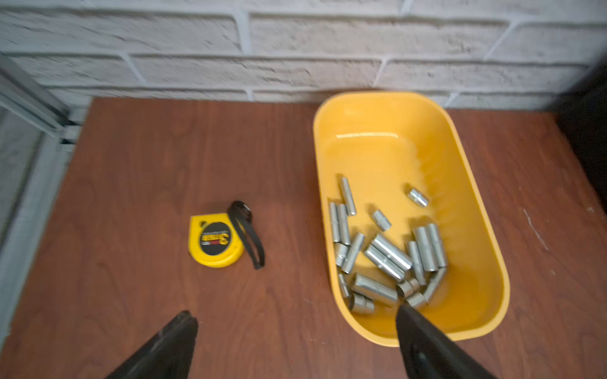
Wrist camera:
camera to the long slim socket at pixel (359, 238) distance pls
Answer in centimetres.
about 26.3 centimetres
I'm teleoperating. How do I nudge the gripper in its own frame to get to the shallow yellow plastic storage box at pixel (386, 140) in centimetres?
right by 13.2 centimetres / up by 0.7 centimetres / forward by 26.0 centimetres
Is the long slim socket at pixel (359, 238) to the gripper's left or to its right?
right
